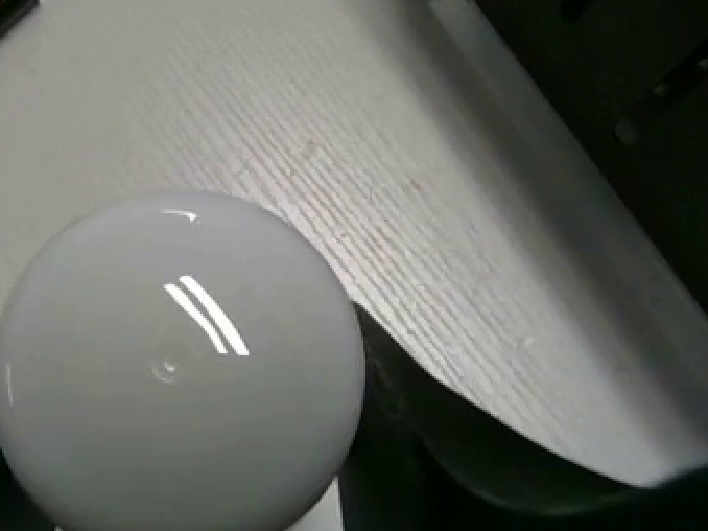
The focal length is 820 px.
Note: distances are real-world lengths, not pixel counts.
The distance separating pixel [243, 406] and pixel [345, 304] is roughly 20 millimetres.
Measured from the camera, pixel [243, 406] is 91 millimetres away.
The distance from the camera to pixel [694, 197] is 206 millimetres.
